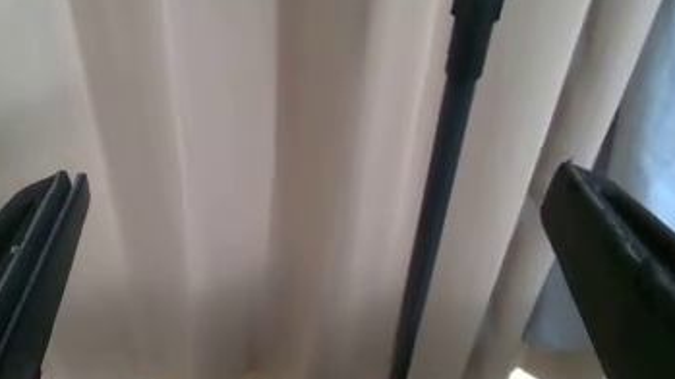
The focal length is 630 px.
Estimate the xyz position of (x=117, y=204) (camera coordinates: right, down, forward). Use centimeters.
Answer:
(-27.8, 1.8, 76.7)

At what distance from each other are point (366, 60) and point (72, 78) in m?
0.31

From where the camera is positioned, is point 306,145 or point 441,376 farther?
point 441,376

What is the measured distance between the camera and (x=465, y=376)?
1063mm

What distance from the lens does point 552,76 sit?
28.22 inches

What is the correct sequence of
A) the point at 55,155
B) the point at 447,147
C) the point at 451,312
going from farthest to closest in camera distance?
the point at 451,312 → the point at 55,155 → the point at 447,147

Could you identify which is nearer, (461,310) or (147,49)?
(147,49)

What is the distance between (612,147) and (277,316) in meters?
0.50

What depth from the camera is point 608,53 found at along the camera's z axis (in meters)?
0.71

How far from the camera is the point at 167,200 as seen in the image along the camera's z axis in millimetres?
773

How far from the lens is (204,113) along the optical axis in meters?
0.70

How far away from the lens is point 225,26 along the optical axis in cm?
65.1

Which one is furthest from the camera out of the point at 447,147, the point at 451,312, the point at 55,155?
the point at 451,312

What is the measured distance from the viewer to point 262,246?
0.85 metres

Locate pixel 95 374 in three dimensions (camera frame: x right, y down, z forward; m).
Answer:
(-0.397, 0.303, 0.984)

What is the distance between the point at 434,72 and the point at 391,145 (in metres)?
0.10

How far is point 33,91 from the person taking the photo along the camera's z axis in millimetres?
657

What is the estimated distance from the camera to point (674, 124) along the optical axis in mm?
723

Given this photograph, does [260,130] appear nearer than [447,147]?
No

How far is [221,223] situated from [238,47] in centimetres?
24.5

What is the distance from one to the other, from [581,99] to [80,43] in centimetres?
54.6

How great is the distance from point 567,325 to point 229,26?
632mm

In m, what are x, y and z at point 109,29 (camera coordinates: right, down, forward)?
(-0.234, -0.163, 0.629)
